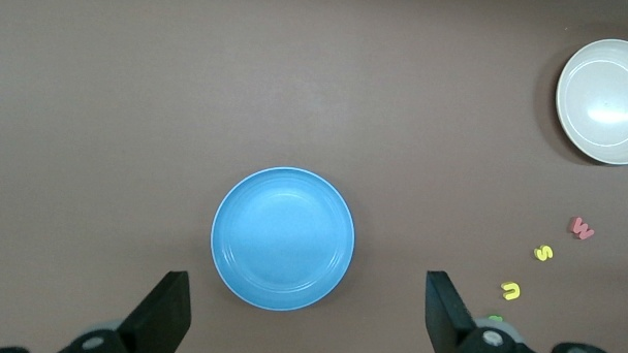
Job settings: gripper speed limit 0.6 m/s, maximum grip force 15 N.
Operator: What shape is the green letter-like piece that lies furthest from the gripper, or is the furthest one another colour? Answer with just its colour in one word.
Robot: Pink
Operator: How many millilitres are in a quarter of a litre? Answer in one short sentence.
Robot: A quarter of a litre is 250 millilitres.
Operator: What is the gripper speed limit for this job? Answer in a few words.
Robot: 0.6 m/s
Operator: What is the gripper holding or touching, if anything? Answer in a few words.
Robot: Nothing
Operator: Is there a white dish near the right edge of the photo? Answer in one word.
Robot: Yes
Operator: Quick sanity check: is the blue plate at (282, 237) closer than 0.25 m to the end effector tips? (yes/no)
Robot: no
